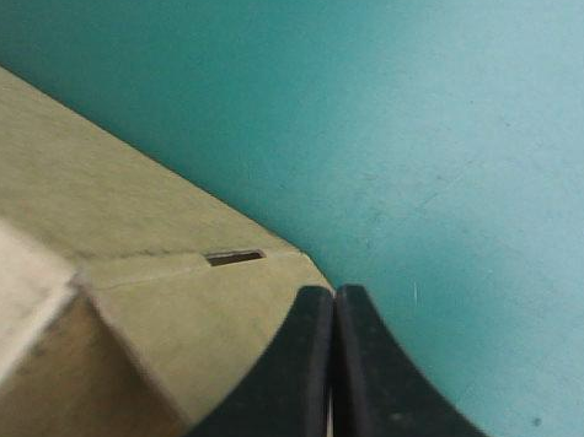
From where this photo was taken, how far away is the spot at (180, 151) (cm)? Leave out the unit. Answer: 31.9
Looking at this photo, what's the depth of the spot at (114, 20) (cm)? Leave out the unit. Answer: 33.0
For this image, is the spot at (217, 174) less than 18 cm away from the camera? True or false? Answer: False
